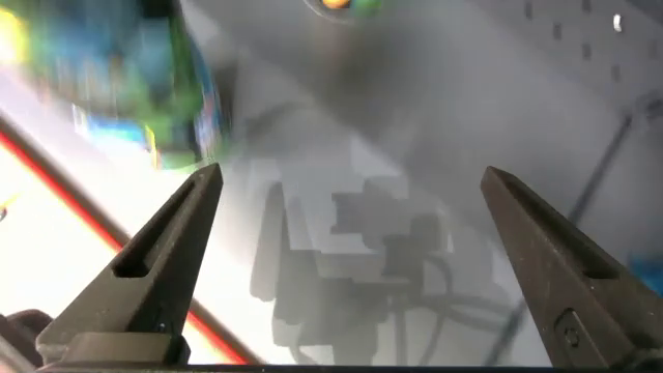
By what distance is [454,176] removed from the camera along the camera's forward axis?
0.759 feet

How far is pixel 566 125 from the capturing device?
260mm

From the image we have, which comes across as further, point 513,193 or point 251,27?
point 251,27

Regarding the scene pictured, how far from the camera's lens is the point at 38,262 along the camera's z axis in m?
0.190

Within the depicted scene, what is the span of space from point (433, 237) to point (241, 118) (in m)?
0.146

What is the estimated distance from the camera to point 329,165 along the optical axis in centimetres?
22.0

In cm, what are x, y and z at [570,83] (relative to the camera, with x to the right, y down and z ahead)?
(19.4, -8.3, 27.0)

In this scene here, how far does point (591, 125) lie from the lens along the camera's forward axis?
10.36 inches

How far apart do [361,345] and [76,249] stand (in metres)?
0.171

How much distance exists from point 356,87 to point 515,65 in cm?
13.7

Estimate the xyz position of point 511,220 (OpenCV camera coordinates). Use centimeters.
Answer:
(5.5, 1.1, 10.2)

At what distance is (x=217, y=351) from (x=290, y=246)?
0.068 meters

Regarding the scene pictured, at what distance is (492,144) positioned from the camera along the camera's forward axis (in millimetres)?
245

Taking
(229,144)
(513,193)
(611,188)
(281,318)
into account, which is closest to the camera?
(513,193)

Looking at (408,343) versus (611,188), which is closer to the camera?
(408,343)

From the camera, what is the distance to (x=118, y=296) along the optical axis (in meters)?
0.068

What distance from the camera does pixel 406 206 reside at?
219mm
